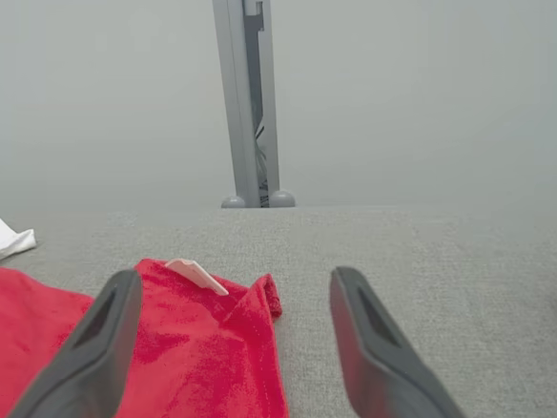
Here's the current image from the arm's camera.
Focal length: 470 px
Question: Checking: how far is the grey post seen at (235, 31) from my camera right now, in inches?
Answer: 25.0

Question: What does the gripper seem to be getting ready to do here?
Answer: It seems to be getting ready to handle or fold the cloth on the surface.

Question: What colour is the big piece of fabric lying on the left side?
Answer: Bright red

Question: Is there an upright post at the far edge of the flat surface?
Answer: Yes, there is

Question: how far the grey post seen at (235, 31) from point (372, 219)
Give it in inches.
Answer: 14.8

